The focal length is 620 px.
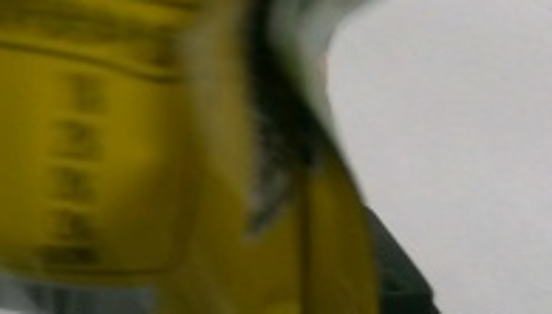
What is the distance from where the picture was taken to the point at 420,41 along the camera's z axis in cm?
24.3

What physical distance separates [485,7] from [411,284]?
20.7 centimetres

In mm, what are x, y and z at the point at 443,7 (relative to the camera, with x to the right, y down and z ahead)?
(65, -59, 261)

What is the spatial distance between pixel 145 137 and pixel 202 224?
10 millimetres

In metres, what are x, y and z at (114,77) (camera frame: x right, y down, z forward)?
(-0.014, -0.007, 0.052)

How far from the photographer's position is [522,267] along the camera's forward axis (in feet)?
0.55

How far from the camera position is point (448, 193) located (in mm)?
186

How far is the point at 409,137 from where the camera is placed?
203mm

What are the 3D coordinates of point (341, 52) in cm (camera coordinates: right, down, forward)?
(2.3, -3.8, 23.7)

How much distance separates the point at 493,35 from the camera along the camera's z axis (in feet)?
0.81

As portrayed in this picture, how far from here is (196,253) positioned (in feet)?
0.20

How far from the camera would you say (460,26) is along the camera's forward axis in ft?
0.82

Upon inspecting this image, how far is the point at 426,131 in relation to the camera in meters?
0.21

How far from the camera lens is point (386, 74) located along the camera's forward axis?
0.23 metres
